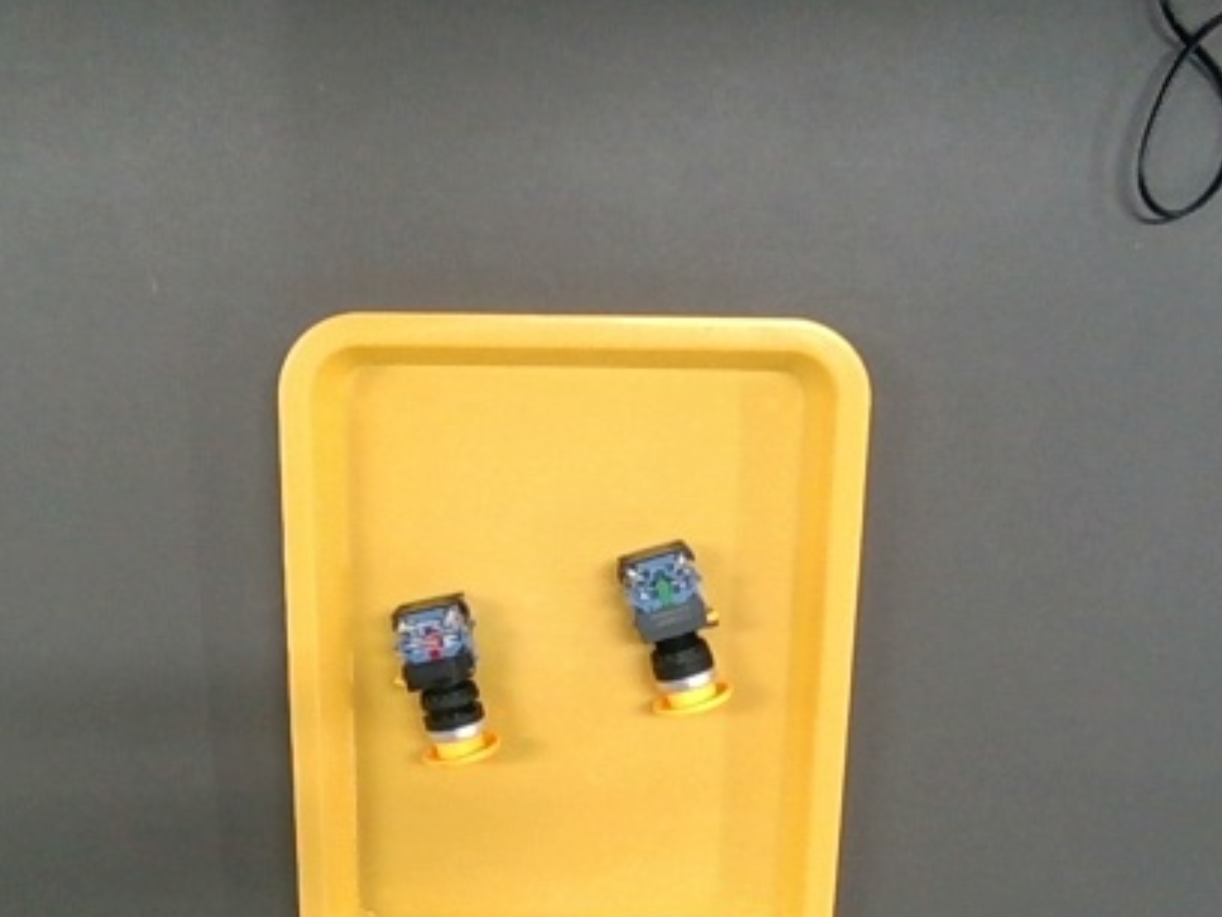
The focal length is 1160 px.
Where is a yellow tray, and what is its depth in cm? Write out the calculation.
Location: (483, 457)
Endpoints: (288, 651), (848, 658)
Apparent size = √((848 - 288)² + (658 - 651)²) = 560 px
Physical size ≈ 26.5 cm
Distance from the camera = focal length × physical size / apparent size = 1160 × 26.5 / 560 = 54.9 cm
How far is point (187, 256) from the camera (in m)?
0.536
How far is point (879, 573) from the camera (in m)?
0.559
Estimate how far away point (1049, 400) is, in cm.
53.8
